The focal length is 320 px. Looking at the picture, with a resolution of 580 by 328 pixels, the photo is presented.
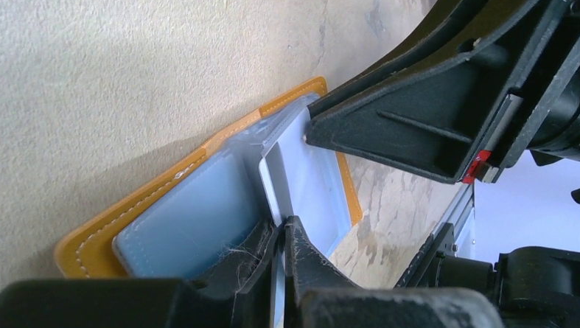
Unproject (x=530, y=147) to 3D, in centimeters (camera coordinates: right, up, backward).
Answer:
(14.2, 1.0, -18.2)

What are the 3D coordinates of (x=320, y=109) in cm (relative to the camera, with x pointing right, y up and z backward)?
(1.5, 2.7, -16.1)

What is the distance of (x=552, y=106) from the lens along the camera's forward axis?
0.470ft

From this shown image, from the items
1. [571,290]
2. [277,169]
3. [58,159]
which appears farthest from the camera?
[571,290]

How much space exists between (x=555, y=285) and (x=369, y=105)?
28.5cm

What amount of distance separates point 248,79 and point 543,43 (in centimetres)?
13.3

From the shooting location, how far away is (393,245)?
30.4 centimetres

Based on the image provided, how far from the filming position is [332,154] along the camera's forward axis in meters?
0.18

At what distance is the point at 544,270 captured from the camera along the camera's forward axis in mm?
297

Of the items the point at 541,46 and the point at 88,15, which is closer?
the point at 88,15

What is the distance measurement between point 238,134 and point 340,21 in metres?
0.12

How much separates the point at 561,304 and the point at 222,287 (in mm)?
340

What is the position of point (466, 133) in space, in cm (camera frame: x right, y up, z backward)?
(8.7, 1.5, -15.3)

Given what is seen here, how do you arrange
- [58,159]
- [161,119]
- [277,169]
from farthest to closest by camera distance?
[277,169] → [161,119] → [58,159]

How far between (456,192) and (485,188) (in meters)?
0.12

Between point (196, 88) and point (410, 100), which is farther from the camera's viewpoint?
point (410, 100)

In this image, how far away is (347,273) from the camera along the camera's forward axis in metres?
0.23

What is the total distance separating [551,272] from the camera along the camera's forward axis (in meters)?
0.29

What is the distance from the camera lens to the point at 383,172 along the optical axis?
277 mm

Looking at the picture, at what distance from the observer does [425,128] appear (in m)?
0.15

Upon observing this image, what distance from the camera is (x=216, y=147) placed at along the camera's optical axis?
131 mm

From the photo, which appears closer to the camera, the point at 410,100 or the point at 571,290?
the point at 410,100

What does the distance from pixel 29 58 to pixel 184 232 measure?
0.07 metres
